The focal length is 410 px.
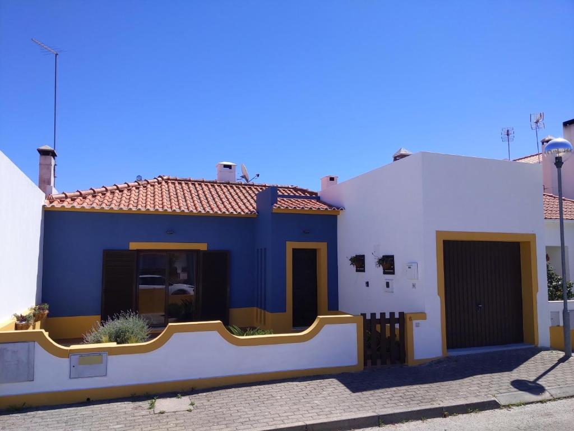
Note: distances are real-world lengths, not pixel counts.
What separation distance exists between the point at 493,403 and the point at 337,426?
8.66 feet

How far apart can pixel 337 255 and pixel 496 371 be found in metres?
5.51

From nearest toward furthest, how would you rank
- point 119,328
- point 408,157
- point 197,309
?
point 119,328 → point 408,157 → point 197,309

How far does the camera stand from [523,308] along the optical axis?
1003 centimetres

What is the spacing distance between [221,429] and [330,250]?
24.5ft

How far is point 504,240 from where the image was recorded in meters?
9.71

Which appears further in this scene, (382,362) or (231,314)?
(231,314)

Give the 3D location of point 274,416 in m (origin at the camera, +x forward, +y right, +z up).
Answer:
(5.76, -0.18, -2.79)

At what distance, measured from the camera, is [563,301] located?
9.44 meters

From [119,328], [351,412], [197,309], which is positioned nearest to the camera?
[351,412]

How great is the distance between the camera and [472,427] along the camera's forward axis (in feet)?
18.4

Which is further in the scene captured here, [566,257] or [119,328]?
[566,257]

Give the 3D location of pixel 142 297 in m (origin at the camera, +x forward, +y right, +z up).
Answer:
(11.45, -3.98, -2.27)

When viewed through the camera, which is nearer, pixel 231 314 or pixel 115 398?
pixel 115 398

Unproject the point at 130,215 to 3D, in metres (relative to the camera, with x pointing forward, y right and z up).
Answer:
(11.24, -4.25, -0.01)

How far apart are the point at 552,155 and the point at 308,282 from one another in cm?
709

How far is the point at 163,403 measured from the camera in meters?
6.26

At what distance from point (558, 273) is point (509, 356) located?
638 centimetres

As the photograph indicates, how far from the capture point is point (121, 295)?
435 inches

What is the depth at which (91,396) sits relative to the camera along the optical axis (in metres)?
6.39

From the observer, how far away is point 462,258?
962cm

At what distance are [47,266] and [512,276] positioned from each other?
1153cm

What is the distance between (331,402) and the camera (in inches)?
248
